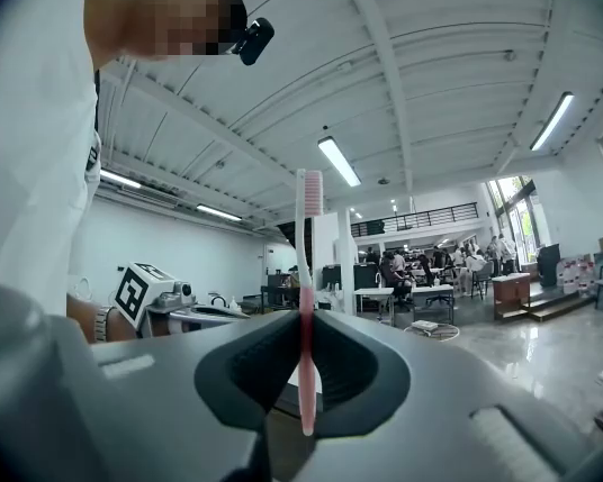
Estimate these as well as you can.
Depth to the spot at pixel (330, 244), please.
Approximately 5.038 metres.
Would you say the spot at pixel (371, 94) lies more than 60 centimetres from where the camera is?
Yep
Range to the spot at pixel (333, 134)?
Around 1.946 metres.
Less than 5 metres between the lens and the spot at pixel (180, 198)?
Yep
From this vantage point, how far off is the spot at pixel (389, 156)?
I'd say 2.318 metres.
